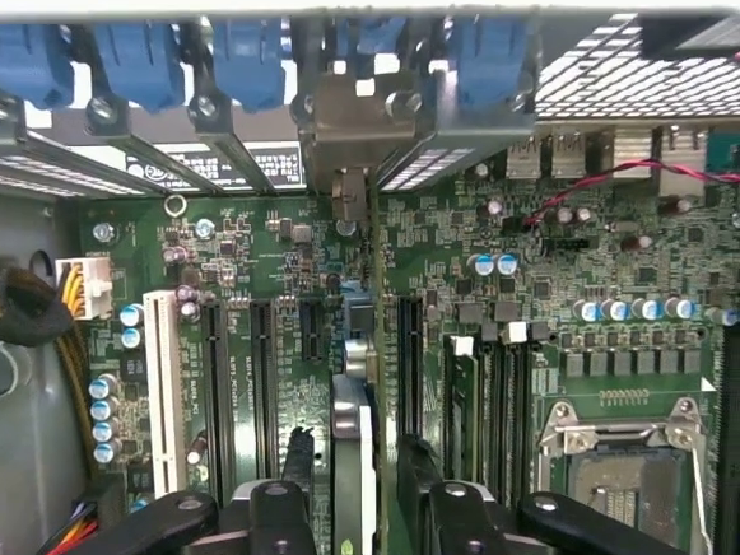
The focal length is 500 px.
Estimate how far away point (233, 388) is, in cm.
21.4
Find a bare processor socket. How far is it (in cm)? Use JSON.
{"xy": [626, 472], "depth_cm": 22.1}
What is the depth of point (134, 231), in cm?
20.7
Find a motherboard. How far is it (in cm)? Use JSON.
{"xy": [245, 265], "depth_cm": 21.0}
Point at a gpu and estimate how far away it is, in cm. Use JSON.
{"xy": [357, 481], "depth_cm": 14.1}
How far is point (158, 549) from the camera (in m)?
0.09
